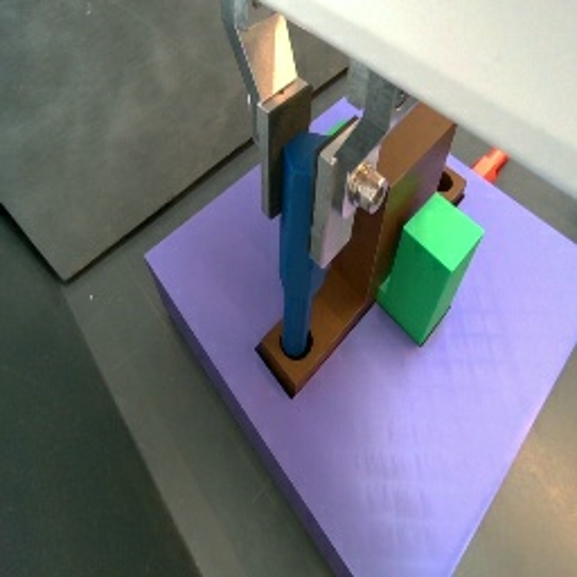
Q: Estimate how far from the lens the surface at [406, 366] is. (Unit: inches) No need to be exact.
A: 8 in
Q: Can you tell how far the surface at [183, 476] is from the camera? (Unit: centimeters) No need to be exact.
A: 24 cm
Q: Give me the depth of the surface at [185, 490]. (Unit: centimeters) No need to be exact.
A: 23 cm
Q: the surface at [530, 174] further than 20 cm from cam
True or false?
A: True
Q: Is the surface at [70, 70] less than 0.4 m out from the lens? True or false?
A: True
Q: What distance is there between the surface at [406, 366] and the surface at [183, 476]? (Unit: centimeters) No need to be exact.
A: 15 cm
